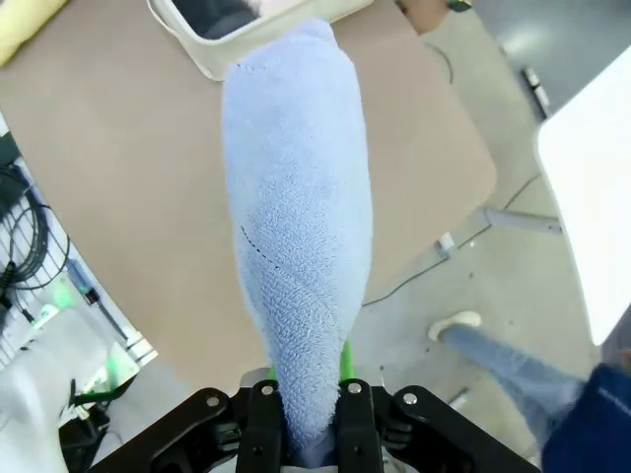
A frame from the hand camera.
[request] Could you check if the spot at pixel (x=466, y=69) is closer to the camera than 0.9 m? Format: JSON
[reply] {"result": false}
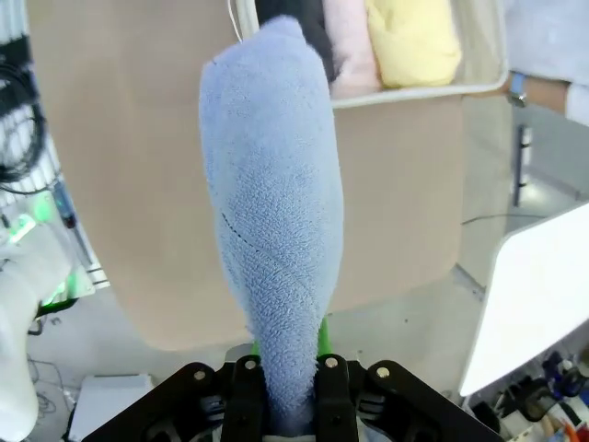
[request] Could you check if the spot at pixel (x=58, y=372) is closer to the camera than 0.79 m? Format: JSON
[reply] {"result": false}
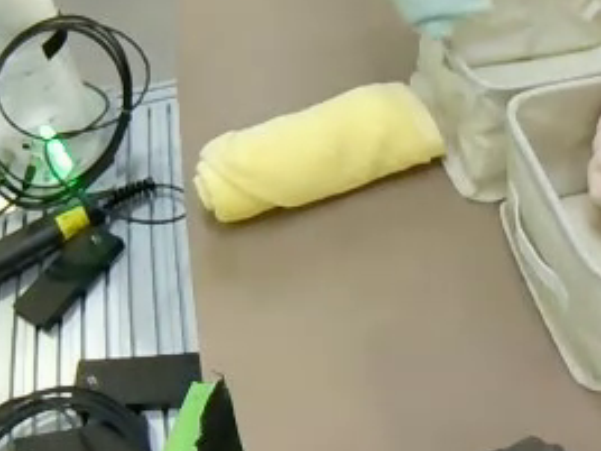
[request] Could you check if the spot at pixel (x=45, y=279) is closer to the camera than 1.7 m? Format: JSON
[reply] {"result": true}
